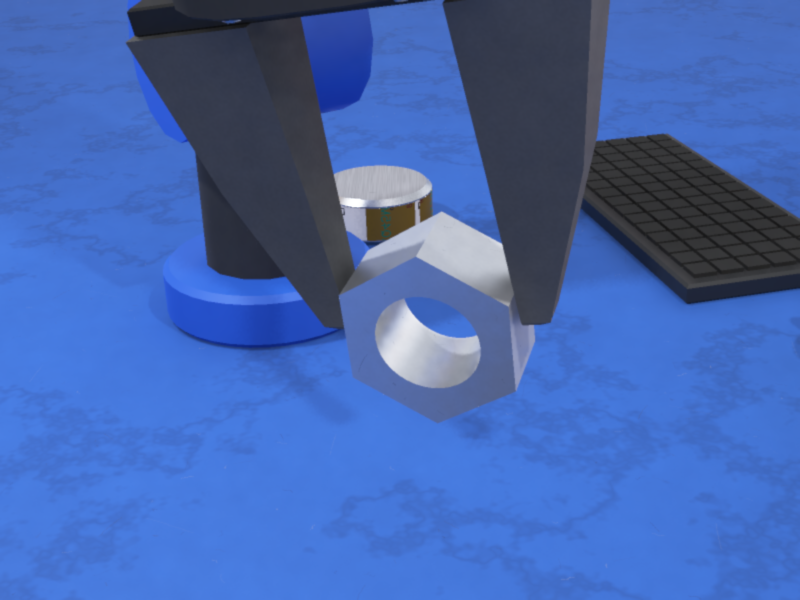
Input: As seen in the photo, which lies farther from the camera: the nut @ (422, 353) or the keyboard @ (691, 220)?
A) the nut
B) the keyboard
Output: B)
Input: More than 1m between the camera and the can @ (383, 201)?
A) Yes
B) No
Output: B)
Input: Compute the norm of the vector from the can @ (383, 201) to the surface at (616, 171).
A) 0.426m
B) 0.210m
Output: B)
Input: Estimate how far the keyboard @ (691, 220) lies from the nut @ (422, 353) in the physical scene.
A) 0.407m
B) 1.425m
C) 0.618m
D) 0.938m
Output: C)
